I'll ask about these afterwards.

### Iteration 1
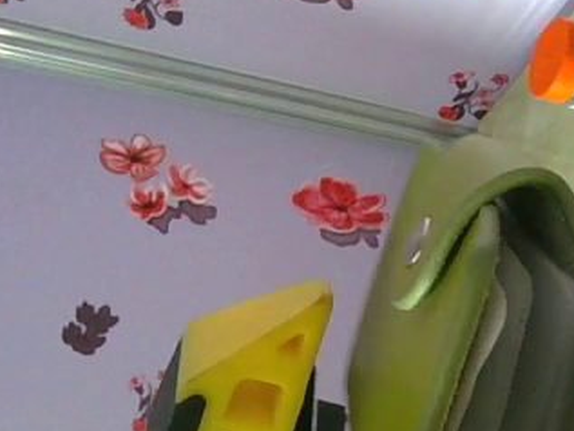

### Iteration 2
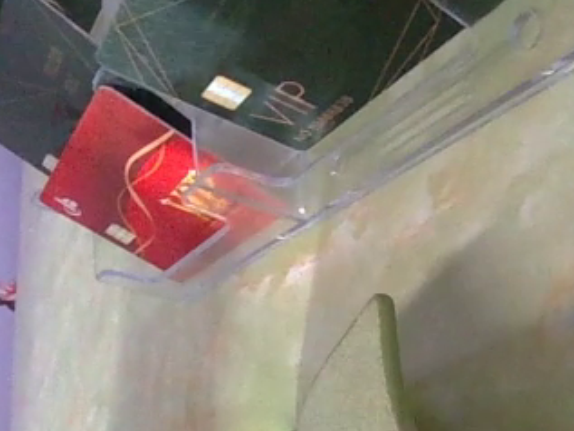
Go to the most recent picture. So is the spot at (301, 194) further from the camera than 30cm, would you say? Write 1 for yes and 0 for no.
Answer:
0

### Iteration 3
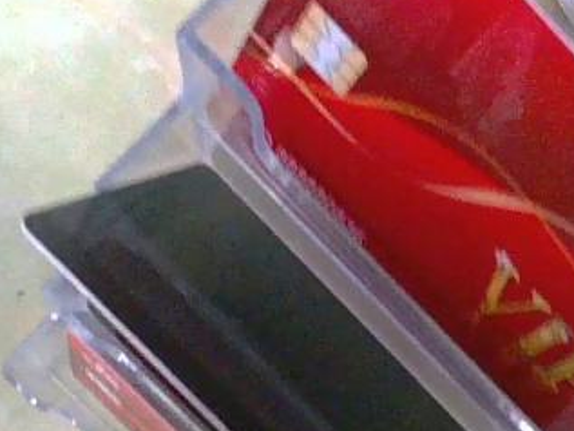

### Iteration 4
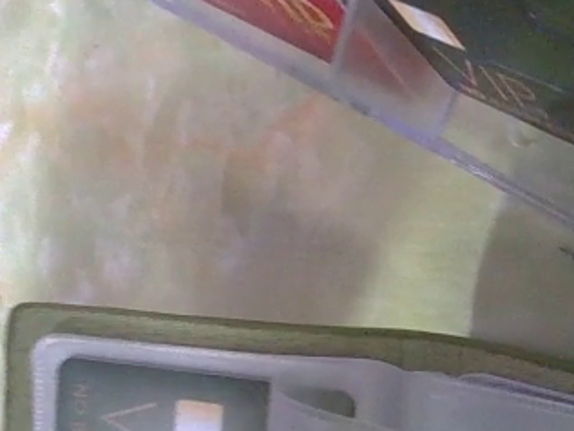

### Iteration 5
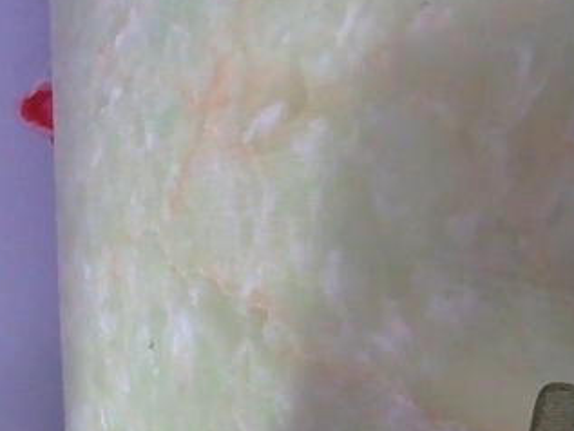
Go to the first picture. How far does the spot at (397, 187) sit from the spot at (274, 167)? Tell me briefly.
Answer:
roughly 15.4cm
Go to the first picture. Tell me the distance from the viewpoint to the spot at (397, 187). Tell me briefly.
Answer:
Maybe 88.3cm.
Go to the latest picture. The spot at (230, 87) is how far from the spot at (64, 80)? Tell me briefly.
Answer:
Best guess: 24.4cm.
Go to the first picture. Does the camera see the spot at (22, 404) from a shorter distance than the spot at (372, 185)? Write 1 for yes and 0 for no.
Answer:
1
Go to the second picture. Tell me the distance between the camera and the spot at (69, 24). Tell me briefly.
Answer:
About 18.5cm from the camera.
